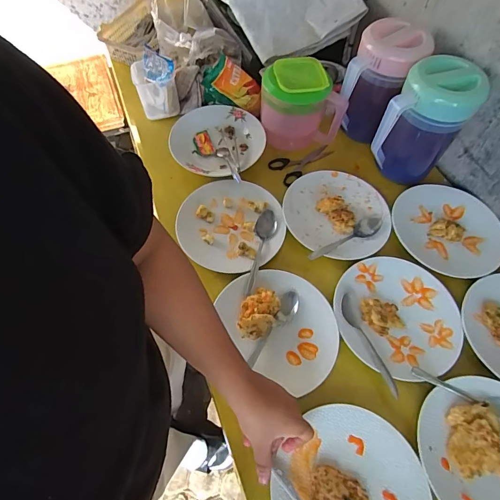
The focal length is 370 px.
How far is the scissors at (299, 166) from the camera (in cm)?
79.9
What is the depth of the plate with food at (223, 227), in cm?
69.4
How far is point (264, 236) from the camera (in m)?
0.652
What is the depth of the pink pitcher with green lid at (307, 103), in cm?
76.7
